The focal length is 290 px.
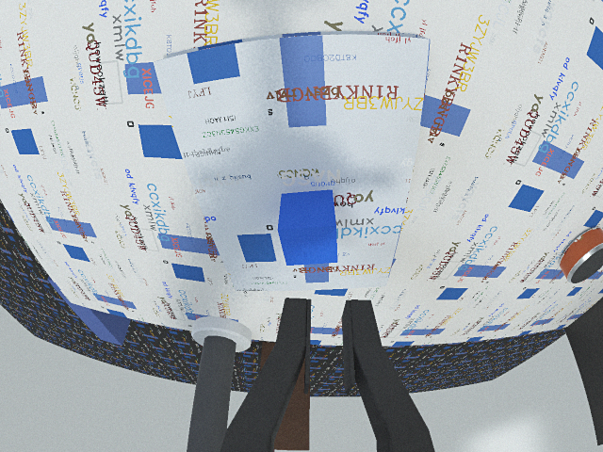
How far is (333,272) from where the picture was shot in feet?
0.85

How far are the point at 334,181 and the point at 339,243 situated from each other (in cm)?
6.2

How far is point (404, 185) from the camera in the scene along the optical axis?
0.19 metres

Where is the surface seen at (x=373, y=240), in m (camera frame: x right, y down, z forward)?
(0.059, 0.012, 0.229)

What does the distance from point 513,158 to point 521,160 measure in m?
0.01

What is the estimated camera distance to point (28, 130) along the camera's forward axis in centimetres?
16.7

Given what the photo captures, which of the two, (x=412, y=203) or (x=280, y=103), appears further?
(x=412, y=203)

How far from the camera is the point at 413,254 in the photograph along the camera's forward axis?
27.3 cm

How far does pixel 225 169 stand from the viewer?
7.23 inches

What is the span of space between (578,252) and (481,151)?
236 millimetres

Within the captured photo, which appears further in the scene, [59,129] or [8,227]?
[8,227]

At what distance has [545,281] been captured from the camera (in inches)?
12.63

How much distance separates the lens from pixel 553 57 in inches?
4.90

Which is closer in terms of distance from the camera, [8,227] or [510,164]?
[510,164]

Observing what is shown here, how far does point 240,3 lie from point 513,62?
0.18m

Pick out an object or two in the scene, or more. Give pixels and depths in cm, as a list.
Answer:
- cube (308,228): 17.1 cm
- book (300,142): 16.9 cm
- can (583,255): 23.4 cm

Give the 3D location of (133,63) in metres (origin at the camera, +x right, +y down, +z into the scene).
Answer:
(-0.110, -0.106, 0.145)

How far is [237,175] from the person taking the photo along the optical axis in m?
0.19
